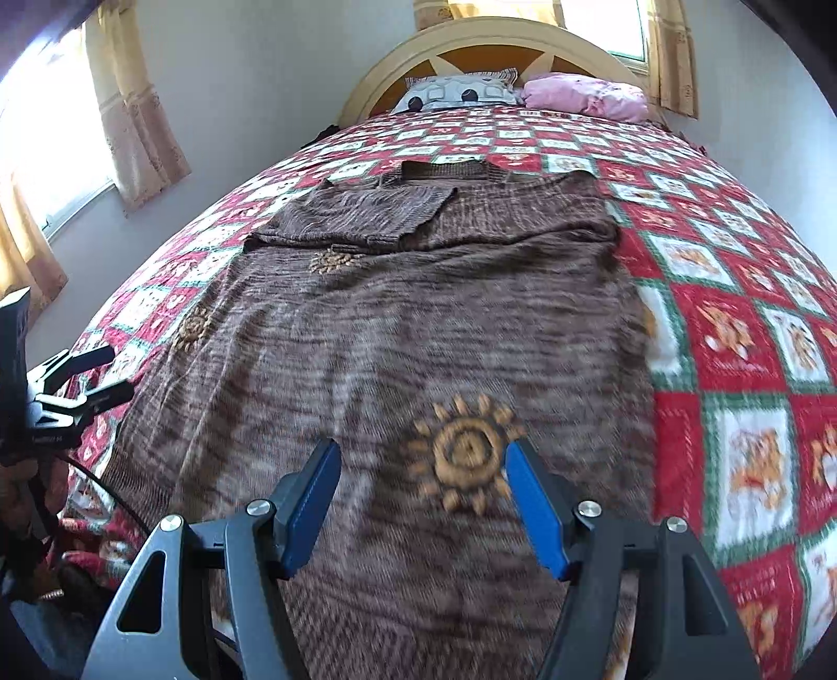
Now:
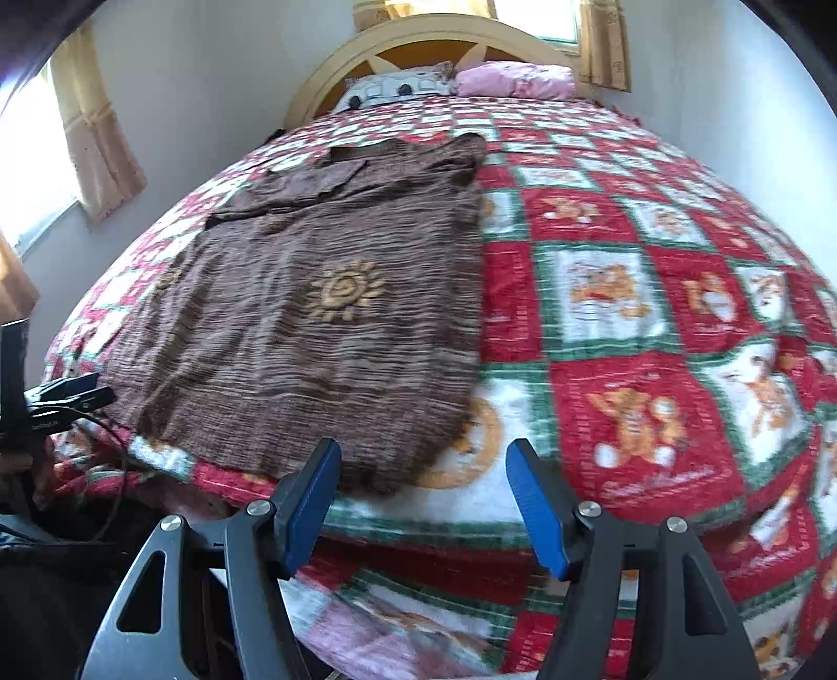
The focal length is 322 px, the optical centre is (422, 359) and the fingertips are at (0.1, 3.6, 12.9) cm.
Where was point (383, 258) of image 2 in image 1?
[522, 402]
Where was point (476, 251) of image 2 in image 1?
[647, 411]
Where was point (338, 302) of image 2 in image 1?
[463, 480]
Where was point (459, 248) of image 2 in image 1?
[628, 403]
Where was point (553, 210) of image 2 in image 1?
[712, 332]
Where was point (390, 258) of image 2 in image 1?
[534, 403]
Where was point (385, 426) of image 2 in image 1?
out of view
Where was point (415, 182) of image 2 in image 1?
[546, 252]
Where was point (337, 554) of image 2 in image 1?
out of view
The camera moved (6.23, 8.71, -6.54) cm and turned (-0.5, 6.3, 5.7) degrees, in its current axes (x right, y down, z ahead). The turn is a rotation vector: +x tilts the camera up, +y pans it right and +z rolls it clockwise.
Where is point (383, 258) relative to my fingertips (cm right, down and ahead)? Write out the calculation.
Same point in image 1: (522, 402)
Lens distortion: small
With the camera's turn undone = (522, 402) rotated by (0.5, -6.3, -5.7) degrees = (488, 390)
Parallax in y = 390 - 258 = 132 px
Pixels from centre = 390 - 359 = 31 px
Depth = (focal length × move down - pixels from centre × move ahead) / parallax = (322 × 8.71 - 31 × (-6.54)) / 132 = (2804.62 - (-202.74)) / 132 = 3007.36 / 132 = 22.8 cm
Right of the camera ≈ -2.9 cm
Down from the camera ≈ -7.4 cm
From the fingertips = (right, down, depth) - fingertips = (-2.9, -7.4, 22.8) - (0.1, 3.6, 12.9) = (-3.0, -11.0, 9.9) cm
If I closed now, would that point be between the fingertips? no
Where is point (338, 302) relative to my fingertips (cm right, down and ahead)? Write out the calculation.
Same point in image 1: (463, 480)
Lens distortion: small
With the camera's turn undone = (463, 480) rotated by (0.5, -6.3, -5.7) degrees = (439, 473)
Parallax in y = 473 - 302 = 171 px
Pixels from centre = 473 - 359 = 114 px
Depth = (focal length × move down - pixels from centre × move ahead) / parallax = (322 × 8.71 - 114 × (-6.54)) / 171 = (2804.62 - (-745.56)) / 171 = 3550.18 / 171 = 20.8 cm
Right of the camera ≈ -5.6 cm
Down from the camera ≈ -3.8 cm
From the fingertips = (right, down, depth) - fingertips = (-5.6, -3.8, 20.8) - (0.1, 3.6, 12.9) = (-5.7, -7.4, 7.9) cm
If I closed now, would that point be between the fingertips? no
